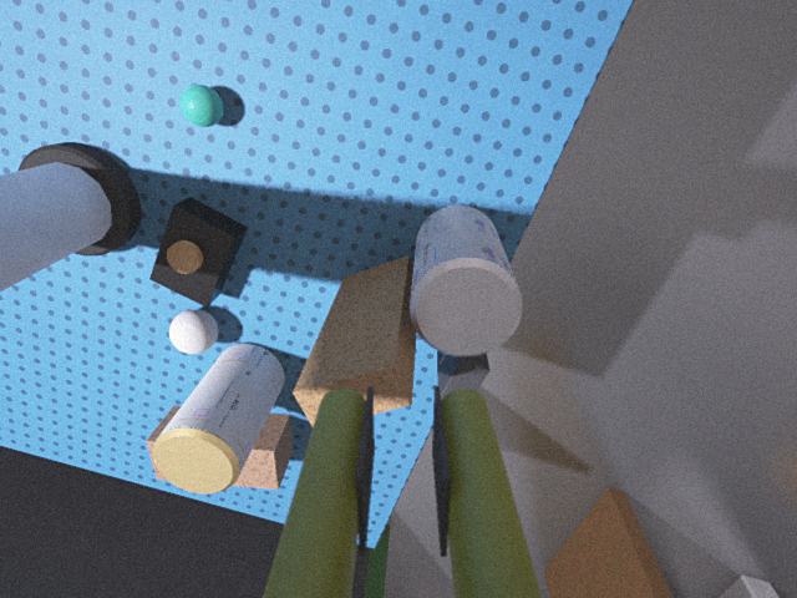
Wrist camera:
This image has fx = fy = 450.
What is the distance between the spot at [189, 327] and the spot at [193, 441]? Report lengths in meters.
0.10 metres
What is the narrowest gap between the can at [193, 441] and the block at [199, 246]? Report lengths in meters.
0.05 metres
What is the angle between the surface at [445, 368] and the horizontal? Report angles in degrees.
90 deg
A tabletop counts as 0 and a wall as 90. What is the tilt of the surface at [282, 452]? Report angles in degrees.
90 deg
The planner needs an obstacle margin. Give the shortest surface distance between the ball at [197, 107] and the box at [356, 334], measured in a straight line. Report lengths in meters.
0.15 metres
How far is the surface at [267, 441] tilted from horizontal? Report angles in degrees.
90 deg
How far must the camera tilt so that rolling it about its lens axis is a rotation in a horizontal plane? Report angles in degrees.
27 deg
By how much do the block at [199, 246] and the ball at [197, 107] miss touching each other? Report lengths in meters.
0.06 metres
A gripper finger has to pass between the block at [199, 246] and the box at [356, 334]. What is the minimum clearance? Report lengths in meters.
0.09 metres
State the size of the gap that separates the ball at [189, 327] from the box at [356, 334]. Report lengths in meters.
0.12 metres
